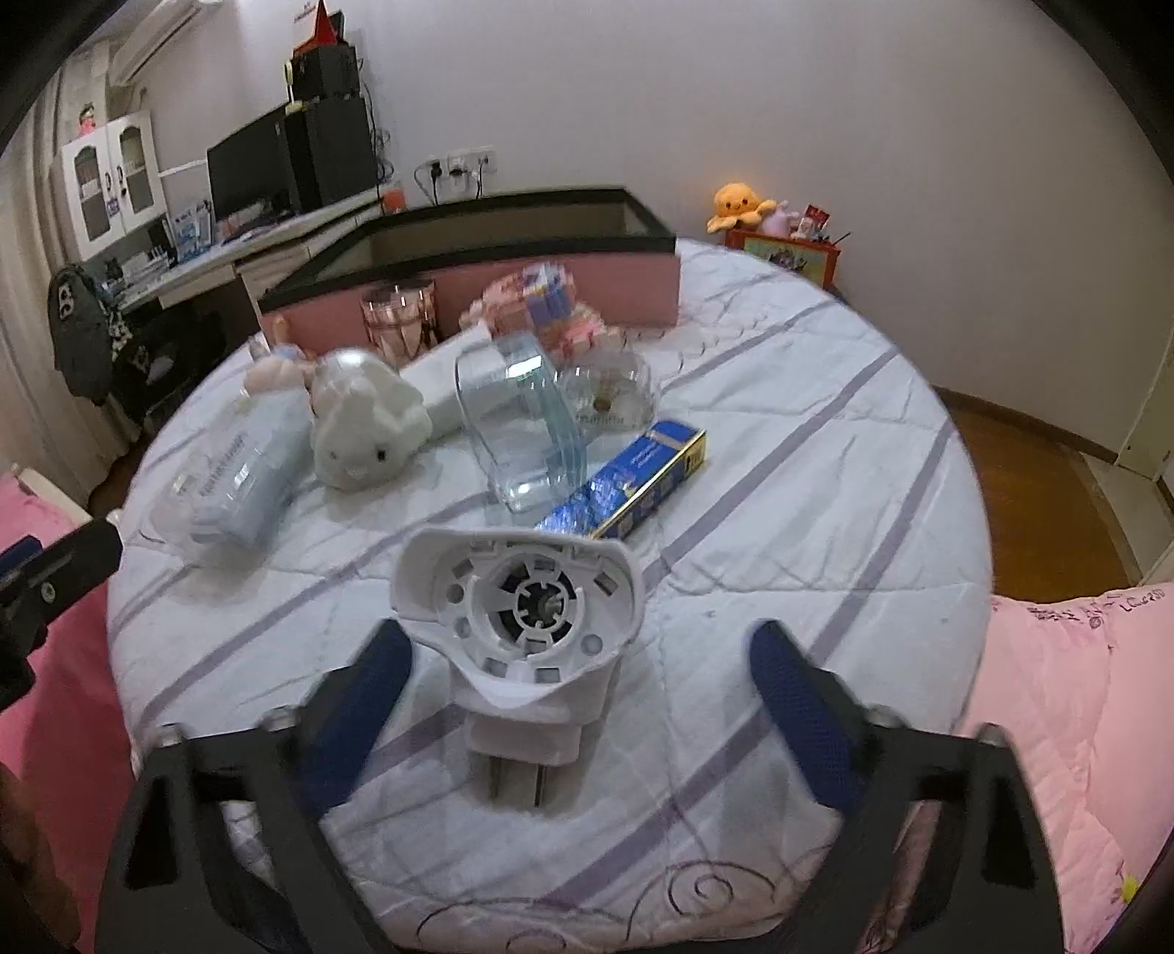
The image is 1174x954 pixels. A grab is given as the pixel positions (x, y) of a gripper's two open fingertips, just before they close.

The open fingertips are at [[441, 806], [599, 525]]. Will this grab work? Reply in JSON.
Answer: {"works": true}

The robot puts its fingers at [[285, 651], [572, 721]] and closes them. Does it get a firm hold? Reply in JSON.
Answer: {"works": false, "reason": "finger_hits_object"}

